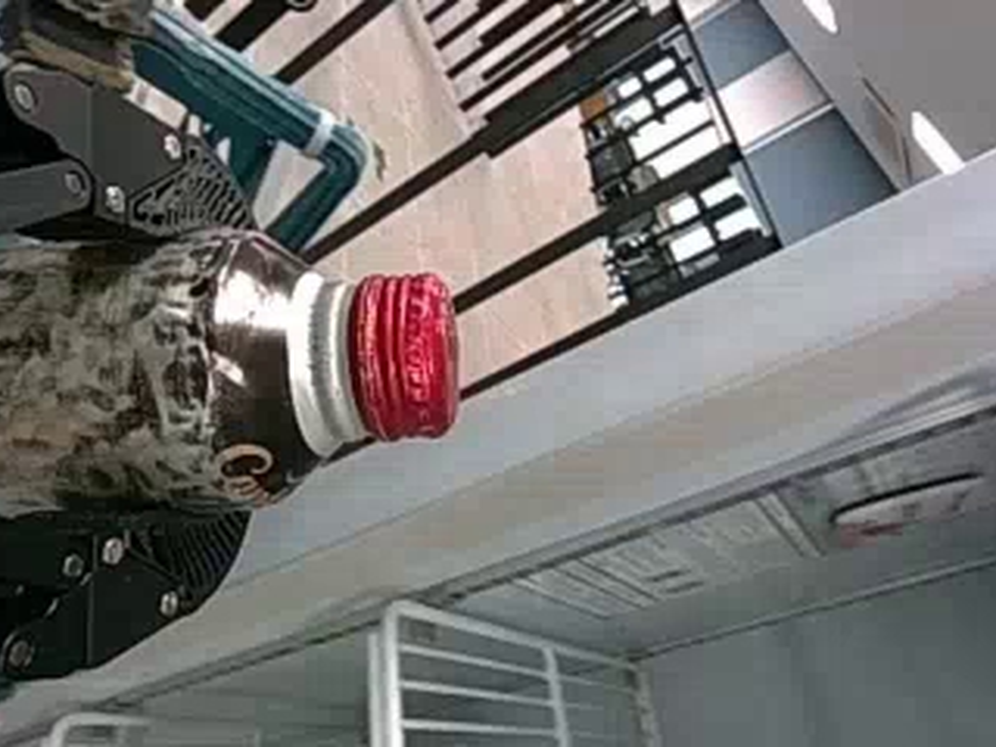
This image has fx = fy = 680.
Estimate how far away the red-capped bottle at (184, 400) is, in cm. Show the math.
Actual size ≈ 5.7 cm
Edge pixels: (180, 242), (187, 509)
Size in pixels = sqrt((187 - 180)^2 + (509 - 242)^2) = 267 px
Distance = focal length * actual size / size in pixels = 680 * 5.7 / 267 = 14.5 cm
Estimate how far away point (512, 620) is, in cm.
41.8
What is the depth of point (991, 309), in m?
0.21
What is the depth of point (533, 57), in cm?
272.6
